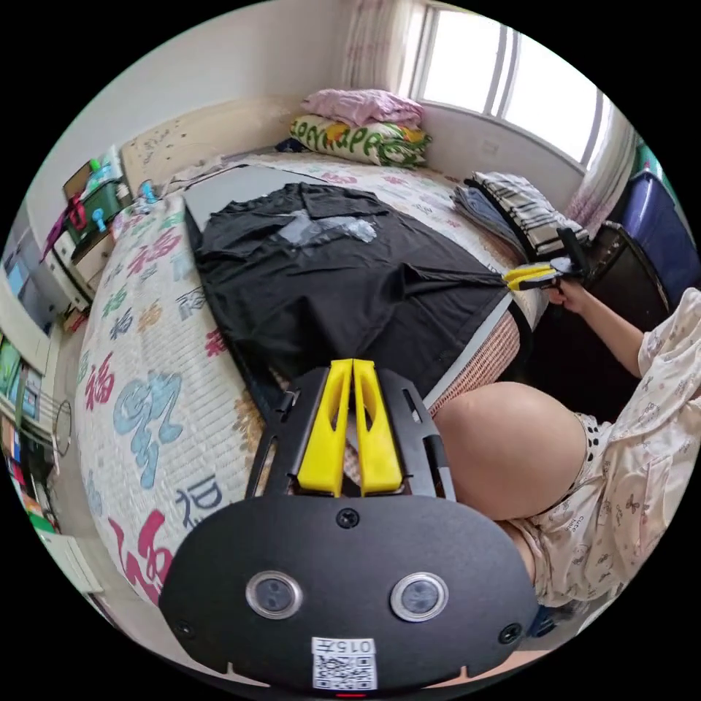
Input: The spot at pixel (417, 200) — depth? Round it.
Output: From where the picture was taken, the spot at pixel (417, 200) is about 66 cm away.
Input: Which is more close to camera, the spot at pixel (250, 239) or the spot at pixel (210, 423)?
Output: Of the spot at pixel (250, 239) and the spot at pixel (210, 423), the lower depth value goes to the spot at pixel (210, 423).
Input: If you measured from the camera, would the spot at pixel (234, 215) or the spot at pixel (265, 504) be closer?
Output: Looking at the spot at pixel (234, 215) and the spot at pixel (265, 504), the camera sits closer to the spot at pixel (265, 504).
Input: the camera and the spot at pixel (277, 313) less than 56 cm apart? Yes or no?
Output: yes
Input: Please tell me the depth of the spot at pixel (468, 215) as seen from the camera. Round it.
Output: Seen from the camera, the spot at pixel (468, 215) lies at a depth of 62 cm.
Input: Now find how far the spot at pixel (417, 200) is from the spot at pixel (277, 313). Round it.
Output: The vector from the spot at pixel (277, 313) to the spot at pixel (417, 200) has a length of 76 cm.
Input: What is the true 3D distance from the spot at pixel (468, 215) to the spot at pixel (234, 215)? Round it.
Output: Measured point to point, the spot at pixel (468, 215) and the spot at pixel (234, 215) are 84 cm apart.
